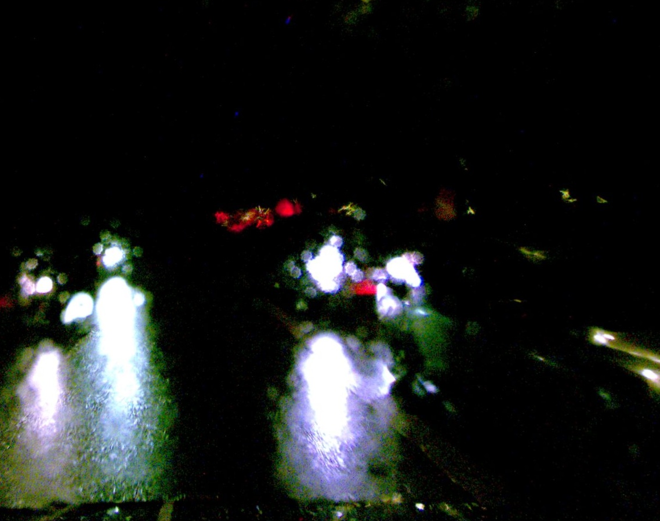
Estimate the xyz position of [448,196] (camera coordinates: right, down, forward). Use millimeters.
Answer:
(6451, -3698, 33394)

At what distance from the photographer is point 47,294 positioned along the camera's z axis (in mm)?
7758

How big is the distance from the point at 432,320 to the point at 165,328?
5.38 m

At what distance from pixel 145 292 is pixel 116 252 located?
5.56m

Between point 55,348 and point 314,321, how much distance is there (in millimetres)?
4442

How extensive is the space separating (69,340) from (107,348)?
951mm

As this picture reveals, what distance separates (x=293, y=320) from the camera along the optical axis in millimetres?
9595

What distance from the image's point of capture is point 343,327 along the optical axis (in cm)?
912

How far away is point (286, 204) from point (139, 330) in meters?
23.5

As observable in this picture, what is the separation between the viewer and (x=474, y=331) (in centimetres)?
426

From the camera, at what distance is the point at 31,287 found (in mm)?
7511

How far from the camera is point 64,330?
827 centimetres

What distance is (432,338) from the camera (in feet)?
15.6

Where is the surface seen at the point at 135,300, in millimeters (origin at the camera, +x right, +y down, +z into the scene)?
(-4571, 1000, 12102)

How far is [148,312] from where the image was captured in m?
10.4

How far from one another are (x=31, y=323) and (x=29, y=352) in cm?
74

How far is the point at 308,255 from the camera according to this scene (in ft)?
33.1

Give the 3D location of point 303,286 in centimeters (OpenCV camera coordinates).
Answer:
(-47, 45, 931)
